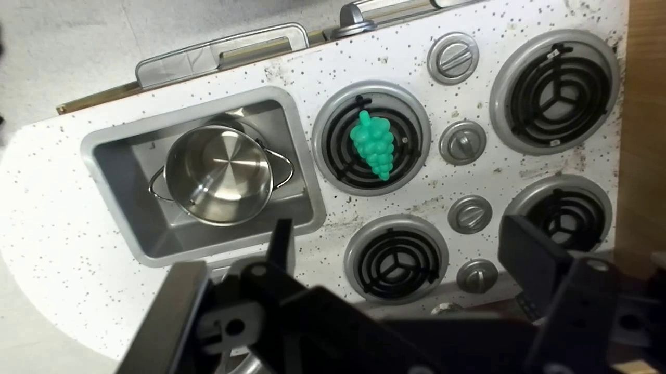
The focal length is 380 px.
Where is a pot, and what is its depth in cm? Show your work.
Pixel: (220, 176)
Edge pixels: (172, 146), (266, 204)
Size in the image = sqrt((266 - 172)^2 + (204 - 146)^2) = 110 px
True size: about 12.9 cm
Depth = focal length * true size / size in the image = 380 * 12.9 / 110 = 44.6 cm
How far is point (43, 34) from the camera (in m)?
0.92
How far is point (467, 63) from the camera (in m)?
0.41
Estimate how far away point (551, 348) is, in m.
0.07
